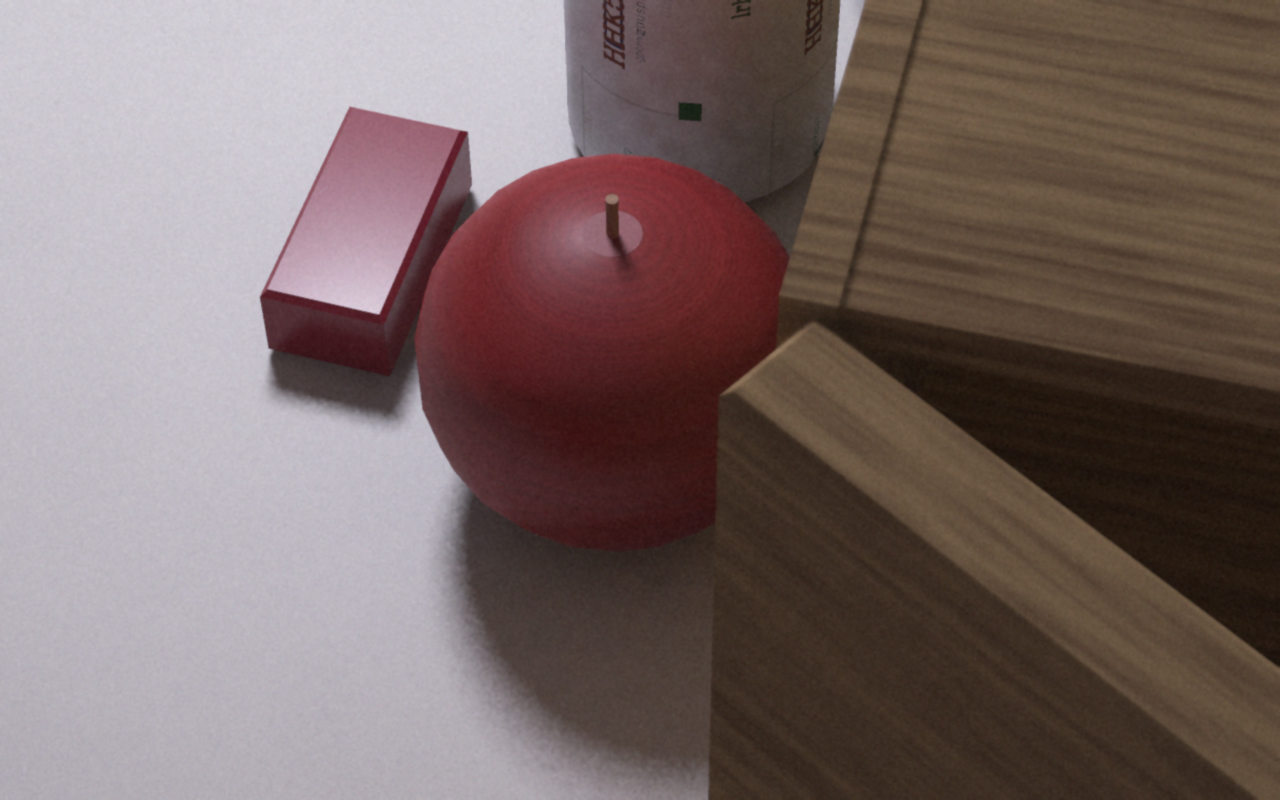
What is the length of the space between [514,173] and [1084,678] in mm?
422

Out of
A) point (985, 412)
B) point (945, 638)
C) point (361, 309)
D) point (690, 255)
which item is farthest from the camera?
point (361, 309)

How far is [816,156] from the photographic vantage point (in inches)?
26.63

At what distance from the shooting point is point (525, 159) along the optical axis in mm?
685

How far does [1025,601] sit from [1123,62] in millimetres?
72

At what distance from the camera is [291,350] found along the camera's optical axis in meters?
0.648

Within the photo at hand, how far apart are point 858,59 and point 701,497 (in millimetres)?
267

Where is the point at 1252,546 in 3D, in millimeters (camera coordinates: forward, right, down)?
(447, 93, 22)

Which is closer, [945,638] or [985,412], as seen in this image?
[945,638]

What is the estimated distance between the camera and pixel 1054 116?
0.316 meters

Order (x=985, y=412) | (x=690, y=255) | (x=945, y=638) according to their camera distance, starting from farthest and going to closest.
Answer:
(x=690, y=255), (x=985, y=412), (x=945, y=638)

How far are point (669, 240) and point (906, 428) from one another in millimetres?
285

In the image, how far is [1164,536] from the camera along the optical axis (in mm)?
448

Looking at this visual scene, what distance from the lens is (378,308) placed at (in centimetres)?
63.1

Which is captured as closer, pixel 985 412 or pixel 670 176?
pixel 985 412

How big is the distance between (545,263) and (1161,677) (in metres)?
0.309

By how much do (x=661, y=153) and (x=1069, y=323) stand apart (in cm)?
36.2

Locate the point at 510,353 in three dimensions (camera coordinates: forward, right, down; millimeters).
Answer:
(568, -25, -9)

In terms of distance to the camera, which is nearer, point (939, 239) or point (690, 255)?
point (939, 239)

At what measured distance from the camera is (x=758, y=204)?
2.219ft

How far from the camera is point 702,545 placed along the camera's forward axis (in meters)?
0.619

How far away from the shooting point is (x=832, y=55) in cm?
65.8

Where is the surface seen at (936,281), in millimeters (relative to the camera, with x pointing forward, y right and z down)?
(302, 30, -12)
